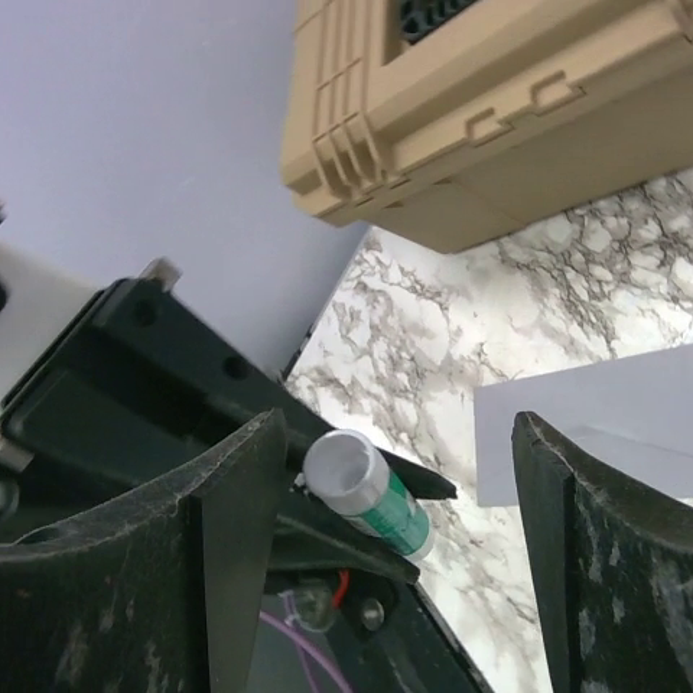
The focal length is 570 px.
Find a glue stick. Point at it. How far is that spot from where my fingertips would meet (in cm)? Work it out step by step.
Where the fingertips would meet: at (397, 424), depth ≈ 14.9 cm
Glue stick: at (347, 472), depth ≈ 14.7 cm
Forward = object depth − fingertip depth = 14.7 − 14.9 = -0.2 cm
Right of the fingertips ≈ -1.3 cm
Down from the fingertips ≈ 1.2 cm
Distance = √(forward² + right² + down²) = √((-0.2)² + (-1.3)² + 1.2²) = 1.8 cm
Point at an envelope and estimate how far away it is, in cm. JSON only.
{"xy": [648, 412], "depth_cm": 43.3}
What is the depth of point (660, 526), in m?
0.075
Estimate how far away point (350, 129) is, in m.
0.403
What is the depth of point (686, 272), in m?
0.437
